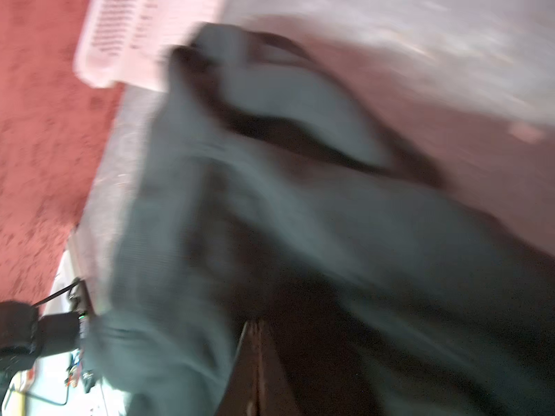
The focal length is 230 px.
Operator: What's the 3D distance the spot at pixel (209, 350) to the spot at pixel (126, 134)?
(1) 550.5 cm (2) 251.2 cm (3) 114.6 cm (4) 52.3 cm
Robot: (4) 52.3 cm
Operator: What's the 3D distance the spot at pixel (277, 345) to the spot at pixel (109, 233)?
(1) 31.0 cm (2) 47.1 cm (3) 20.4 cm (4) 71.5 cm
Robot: (2) 47.1 cm
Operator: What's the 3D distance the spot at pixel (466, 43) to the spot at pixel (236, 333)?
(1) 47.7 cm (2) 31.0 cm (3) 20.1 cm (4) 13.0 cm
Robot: (3) 20.1 cm
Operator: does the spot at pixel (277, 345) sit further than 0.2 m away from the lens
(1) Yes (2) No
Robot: (2) No
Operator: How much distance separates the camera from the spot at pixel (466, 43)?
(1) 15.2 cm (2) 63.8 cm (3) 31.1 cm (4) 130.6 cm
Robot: (1) 15.2 cm
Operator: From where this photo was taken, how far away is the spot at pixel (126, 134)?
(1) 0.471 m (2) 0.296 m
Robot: (1) 0.471 m
